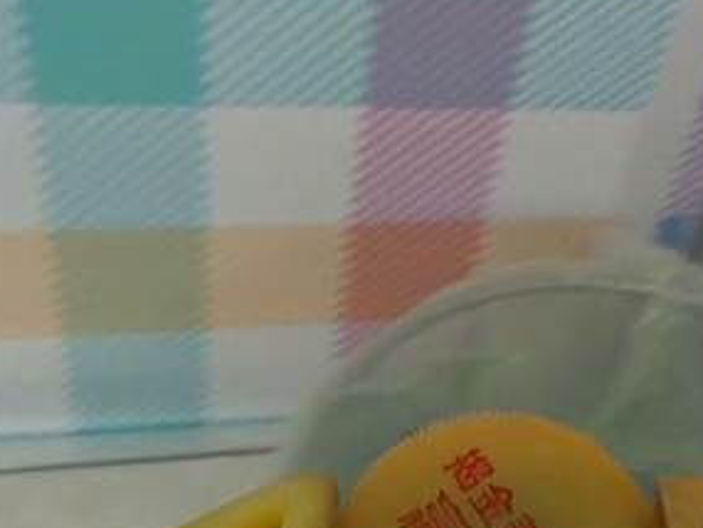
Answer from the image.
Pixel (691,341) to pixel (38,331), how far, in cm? About 41.0 cm.
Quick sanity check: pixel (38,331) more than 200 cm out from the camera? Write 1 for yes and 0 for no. 0
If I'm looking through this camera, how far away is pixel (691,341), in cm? 41.9 cm, roughly.
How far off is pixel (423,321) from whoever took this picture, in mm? The camera is 395 mm from pixel (423,321).
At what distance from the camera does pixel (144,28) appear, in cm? The depth is 50.2 cm.
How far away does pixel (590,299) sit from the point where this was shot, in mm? Looks like 421 mm.
